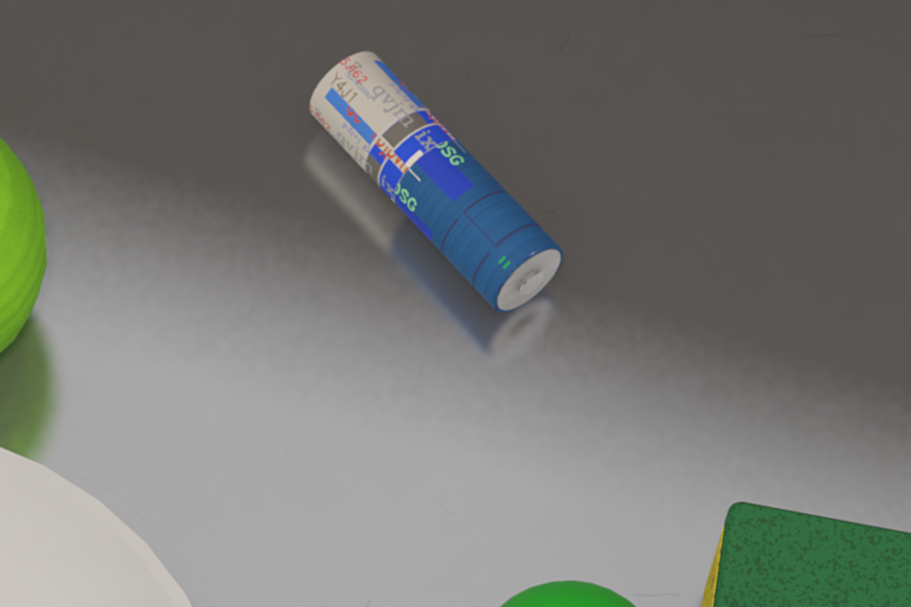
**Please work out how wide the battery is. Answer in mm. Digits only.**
21

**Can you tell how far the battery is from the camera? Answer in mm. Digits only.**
714

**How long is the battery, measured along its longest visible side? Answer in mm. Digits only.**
73

